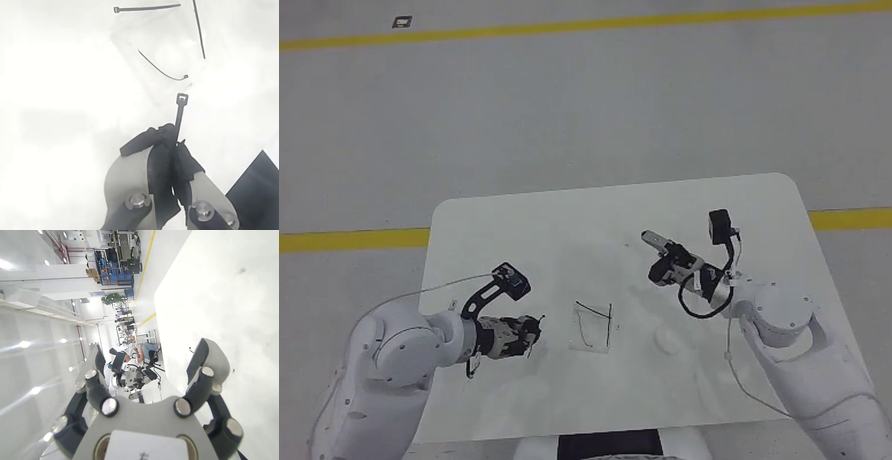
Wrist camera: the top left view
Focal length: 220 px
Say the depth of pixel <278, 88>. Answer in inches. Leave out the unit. 12.5
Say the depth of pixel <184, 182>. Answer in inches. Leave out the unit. 3.9
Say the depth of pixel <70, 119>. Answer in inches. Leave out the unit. 10.2
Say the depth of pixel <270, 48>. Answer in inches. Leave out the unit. 12.3
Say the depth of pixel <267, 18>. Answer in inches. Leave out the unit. 12.1
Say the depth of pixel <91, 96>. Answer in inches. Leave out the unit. 10.4
